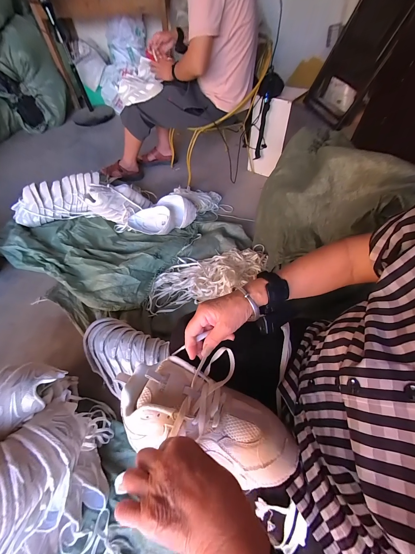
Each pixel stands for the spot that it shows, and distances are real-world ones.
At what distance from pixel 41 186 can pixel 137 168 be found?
0.626 meters

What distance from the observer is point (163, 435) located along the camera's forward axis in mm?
299

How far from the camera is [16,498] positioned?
15.66 inches

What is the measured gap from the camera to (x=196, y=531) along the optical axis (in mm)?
183

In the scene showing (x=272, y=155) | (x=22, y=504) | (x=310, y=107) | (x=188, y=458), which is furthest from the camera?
(x=310, y=107)

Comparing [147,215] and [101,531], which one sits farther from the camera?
[147,215]

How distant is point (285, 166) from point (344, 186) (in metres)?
0.298

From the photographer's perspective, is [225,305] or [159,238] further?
[159,238]

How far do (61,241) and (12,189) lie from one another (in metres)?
1.047

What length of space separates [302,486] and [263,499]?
52 mm

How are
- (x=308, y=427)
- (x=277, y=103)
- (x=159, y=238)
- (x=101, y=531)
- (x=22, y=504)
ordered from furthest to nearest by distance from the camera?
1. (x=277, y=103)
2. (x=159, y=238)
3. (x=101, y=531)
4. (x=22, y=504)
5. (x=308, y=427)

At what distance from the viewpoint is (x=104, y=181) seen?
4.978ft

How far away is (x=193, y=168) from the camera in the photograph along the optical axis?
4.735ft

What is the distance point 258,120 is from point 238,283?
0.970 m

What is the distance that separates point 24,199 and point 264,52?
4.721ft

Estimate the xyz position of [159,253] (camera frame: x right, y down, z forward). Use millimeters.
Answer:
(-215, -105, 992)

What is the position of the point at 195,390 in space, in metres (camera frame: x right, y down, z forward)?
(-0.018, 0.165, 0.325)

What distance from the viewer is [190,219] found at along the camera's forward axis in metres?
1.188

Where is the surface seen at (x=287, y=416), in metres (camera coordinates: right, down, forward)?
(0.120, 0.210, 0.336)

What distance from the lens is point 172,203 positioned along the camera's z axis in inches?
48.04

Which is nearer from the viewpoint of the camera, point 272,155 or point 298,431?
point 298,431

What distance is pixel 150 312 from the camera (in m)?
0.865

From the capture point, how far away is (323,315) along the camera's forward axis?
0.690 m
